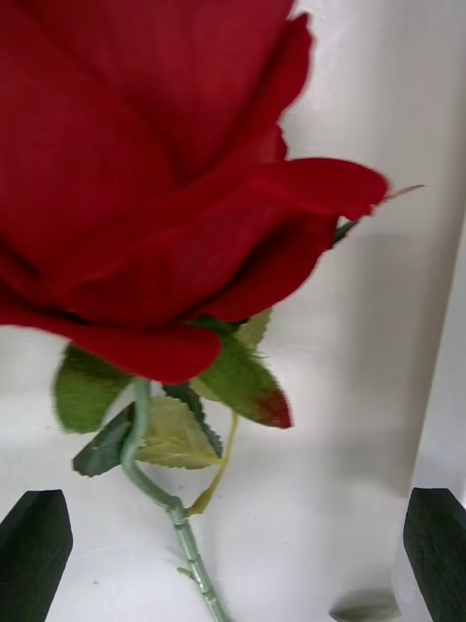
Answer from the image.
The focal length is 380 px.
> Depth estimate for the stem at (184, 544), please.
15.8 cm
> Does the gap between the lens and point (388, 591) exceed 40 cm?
No
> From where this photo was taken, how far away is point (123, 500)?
14.5 cm
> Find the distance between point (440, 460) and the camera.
15.5 cm
